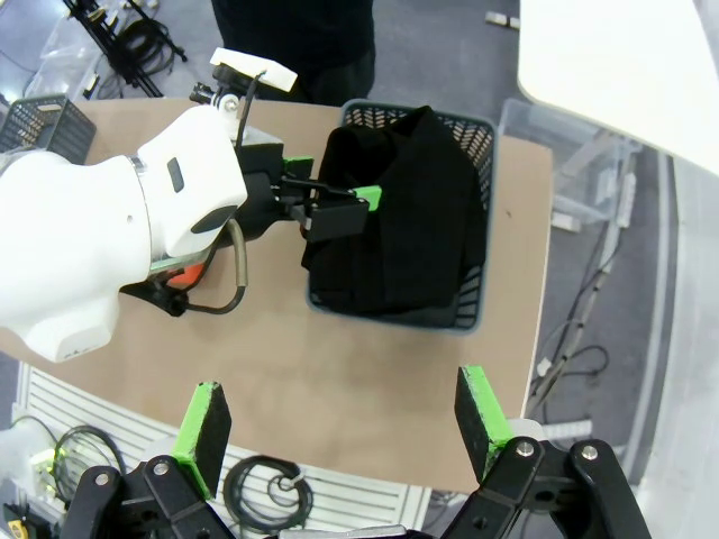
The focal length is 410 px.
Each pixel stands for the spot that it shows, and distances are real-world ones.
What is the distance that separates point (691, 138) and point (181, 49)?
2.033 m

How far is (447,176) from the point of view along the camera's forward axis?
46.0cm

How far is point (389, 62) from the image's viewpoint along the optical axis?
5.463 ft

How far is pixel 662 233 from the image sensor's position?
1469mm

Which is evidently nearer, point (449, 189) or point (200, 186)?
point (200, 186)

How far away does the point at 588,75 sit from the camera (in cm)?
67.3

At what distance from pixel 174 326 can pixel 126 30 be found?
83.50 inches

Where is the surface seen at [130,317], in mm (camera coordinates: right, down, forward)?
(-403, 66, 645)

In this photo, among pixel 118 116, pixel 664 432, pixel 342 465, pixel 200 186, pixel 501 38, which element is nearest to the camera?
pixel 200 186

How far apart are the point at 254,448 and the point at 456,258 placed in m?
0.429

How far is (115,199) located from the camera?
0.193 meters

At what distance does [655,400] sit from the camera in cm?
133.2

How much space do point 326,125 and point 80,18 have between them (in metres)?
1.389

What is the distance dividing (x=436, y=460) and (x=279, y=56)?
0.837 metres

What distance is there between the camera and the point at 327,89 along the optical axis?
91.1 centimetres

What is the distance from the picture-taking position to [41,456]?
688 mm

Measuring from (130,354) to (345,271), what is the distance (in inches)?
17.56

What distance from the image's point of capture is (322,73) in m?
0.854

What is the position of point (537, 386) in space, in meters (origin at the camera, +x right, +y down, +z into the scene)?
(0.685, 0.410, 1.434)

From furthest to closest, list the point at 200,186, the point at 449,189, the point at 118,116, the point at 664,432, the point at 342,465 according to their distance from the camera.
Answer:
the point at 664,432
the point at 118,116
the point at 342,465
the point at 449,189
the point at 200,186

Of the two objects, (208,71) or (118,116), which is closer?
(118,116)

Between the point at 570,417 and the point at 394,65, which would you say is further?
the point at 394,65

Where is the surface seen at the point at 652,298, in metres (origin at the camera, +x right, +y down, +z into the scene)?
(1.264, 0.078, 1.444)
